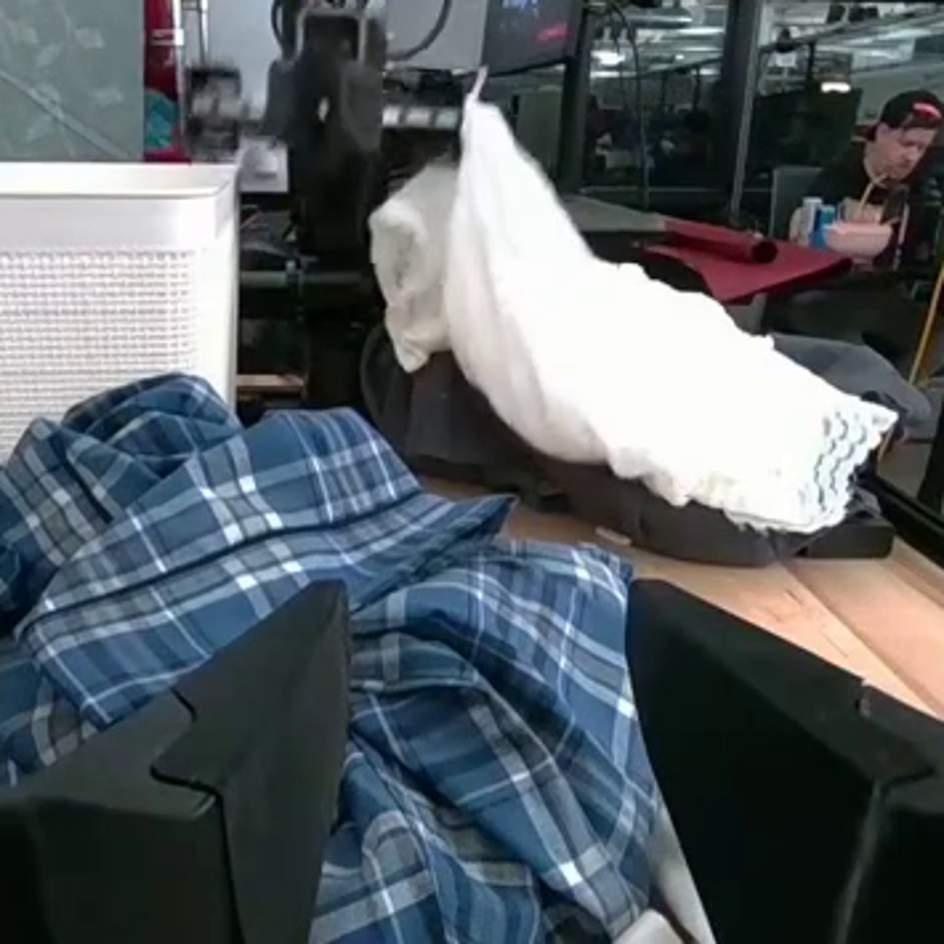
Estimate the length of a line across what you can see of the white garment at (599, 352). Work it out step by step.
Physical size ≈ 33.5 cm
Edges: (395, 196), (824, 525)
Apparent size = √((824 - 395)² + (525 - 196)²) = 541 px
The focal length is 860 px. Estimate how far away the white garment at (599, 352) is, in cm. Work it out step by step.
Distance = focal length × physical size / apparent size = 860 × 33.5 / 541 = 53.3 cm
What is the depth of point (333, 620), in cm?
9.0
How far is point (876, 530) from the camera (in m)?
0.53
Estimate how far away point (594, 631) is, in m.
0.31
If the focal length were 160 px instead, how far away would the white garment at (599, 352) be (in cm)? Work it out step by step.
Distance = focal length × physical size / apparent size = 160 × 33.5 / 541 = 9.9 cm
